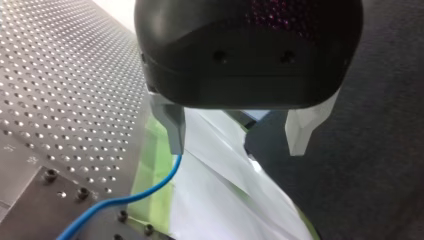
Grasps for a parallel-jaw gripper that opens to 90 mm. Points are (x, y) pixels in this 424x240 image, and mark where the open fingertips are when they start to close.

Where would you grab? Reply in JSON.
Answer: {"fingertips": [[149, 179], [166, 197]]}

